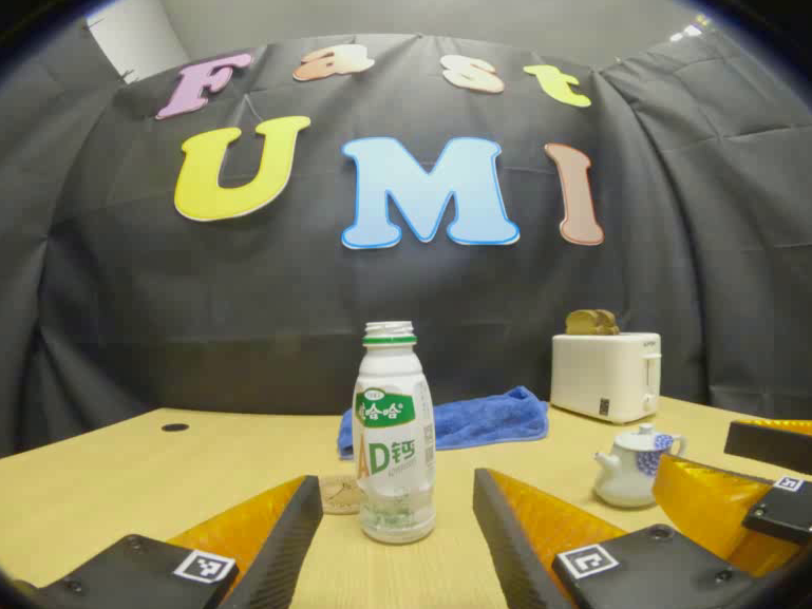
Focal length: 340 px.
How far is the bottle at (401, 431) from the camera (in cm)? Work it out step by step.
Actual size ≈ 6.0 cm
Endpoints: (353, 434), (433, 430)
Apparent size = √((433 - 353)² + (434 - 430)²) = 80 px
Depth = focal length · actual size / apparent size = 340 · 6.0 / 80 = 25.5 cm
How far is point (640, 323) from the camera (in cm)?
69.5
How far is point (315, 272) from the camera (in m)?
0.66
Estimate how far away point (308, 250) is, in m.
0.66
